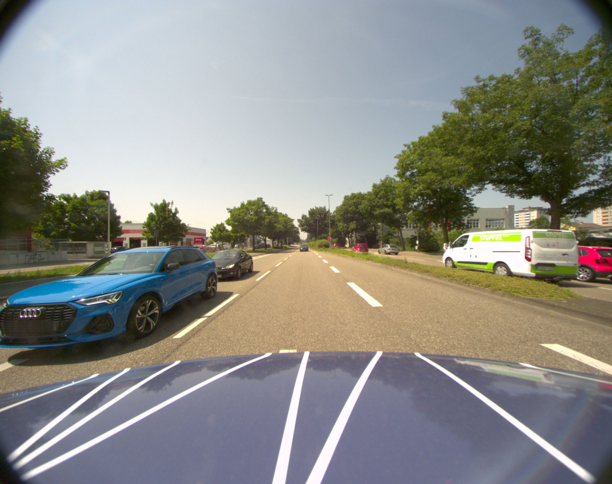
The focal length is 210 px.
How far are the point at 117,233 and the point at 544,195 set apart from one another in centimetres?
4675

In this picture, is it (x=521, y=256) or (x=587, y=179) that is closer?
(x=521, y=256)

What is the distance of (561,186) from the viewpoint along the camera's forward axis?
47.6ft

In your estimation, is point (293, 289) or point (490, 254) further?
point (490, 254)

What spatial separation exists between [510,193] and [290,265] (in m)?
21.1

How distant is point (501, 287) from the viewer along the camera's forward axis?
5.88 m

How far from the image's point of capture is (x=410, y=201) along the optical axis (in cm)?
2559

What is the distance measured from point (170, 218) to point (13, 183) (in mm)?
25050

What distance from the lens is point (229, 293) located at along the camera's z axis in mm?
7700

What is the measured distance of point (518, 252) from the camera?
748 centimetres

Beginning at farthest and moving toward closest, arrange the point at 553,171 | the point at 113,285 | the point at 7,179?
the point at 553,171, the point at 7,179, the point at 113,285

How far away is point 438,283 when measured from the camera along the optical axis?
26.6 ft

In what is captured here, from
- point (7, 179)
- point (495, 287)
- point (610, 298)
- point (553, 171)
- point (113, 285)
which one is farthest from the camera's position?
point (553, 171)

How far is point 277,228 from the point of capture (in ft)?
175

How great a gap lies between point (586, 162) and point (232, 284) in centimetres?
2093

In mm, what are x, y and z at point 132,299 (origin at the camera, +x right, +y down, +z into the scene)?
(-2896, 908, 3554)

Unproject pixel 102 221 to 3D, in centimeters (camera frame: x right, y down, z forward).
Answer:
(-2808, -310, 2947)

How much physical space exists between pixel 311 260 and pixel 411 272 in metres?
11.2

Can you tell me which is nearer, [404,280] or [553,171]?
[404,280]

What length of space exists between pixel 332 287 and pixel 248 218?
109ft

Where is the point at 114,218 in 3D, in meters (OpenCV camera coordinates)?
(-27.36, -3.67, 30.54)

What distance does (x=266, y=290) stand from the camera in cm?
785

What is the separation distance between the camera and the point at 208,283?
6267 mm
